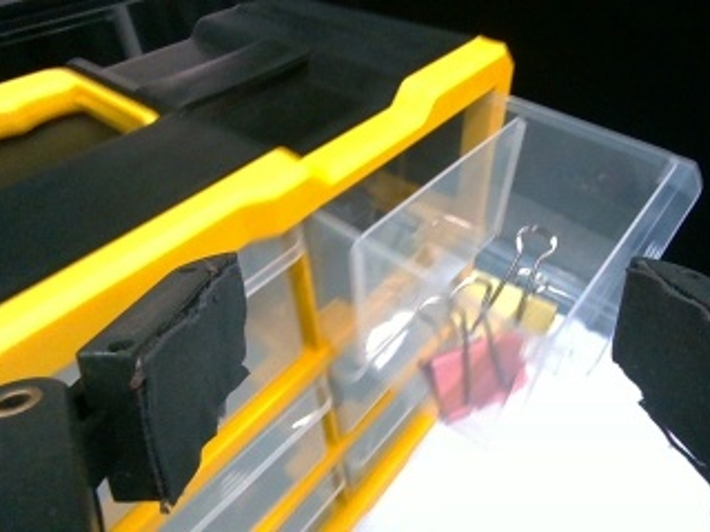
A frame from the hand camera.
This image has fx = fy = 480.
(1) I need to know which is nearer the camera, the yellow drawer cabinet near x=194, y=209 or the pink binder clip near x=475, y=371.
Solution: the yellow drawer cabinet
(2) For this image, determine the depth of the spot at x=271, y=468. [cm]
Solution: 23.8 cm
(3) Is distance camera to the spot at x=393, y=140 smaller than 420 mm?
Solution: yes
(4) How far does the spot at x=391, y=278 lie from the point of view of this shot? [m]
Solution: 0.156 m
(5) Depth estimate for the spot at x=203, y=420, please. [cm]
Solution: 8.3 cm
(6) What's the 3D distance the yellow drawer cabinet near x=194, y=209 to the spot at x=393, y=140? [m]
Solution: 0.078 m
